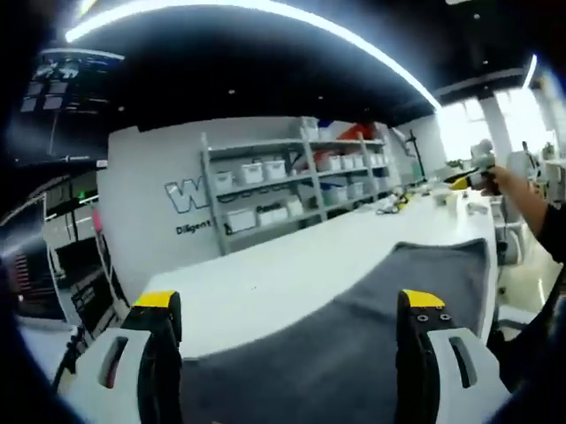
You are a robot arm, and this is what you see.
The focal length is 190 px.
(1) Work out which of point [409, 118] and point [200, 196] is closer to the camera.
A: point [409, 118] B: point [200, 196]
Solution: B
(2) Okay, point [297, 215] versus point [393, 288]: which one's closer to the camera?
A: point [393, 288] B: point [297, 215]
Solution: A
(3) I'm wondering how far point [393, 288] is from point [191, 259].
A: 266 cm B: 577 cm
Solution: A
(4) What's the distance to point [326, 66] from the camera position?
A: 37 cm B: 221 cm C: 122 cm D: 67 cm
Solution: B
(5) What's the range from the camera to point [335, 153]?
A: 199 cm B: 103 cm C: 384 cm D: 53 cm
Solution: C
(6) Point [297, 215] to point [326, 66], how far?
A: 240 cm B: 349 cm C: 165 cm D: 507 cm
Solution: A
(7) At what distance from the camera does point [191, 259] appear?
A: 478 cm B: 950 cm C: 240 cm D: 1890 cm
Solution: C
